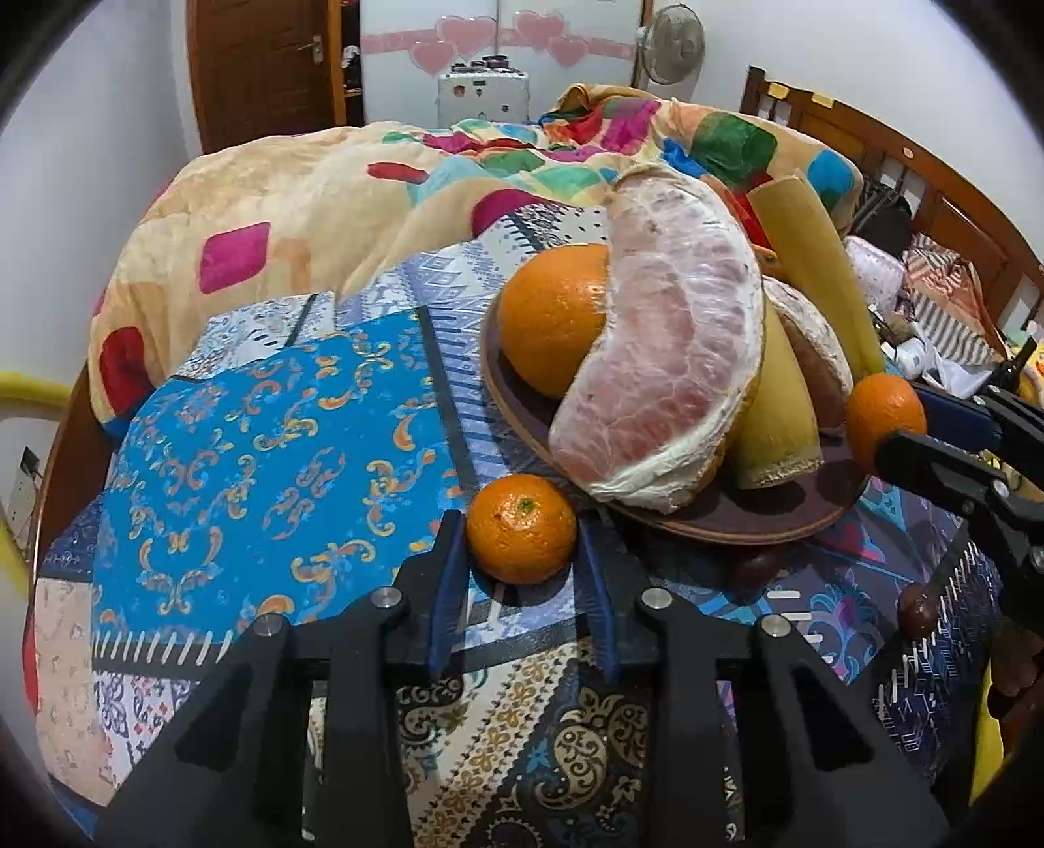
Question: Which way does the big peeled pomelo wedge have to go in the picture to reach the small orange at pixel (521, 542)? Up or down?
Answer: down

Question: Would a 2 inches gap between the fingers be too small for the small orange at pixel (521, 542)? Write 1 for yes and 0 for no.
Answer: 0

Question: To reach the brown plate at pixel (670, 523), which vertical direction in the picture must the big peeled pomelo wedge travel?
Answer: down

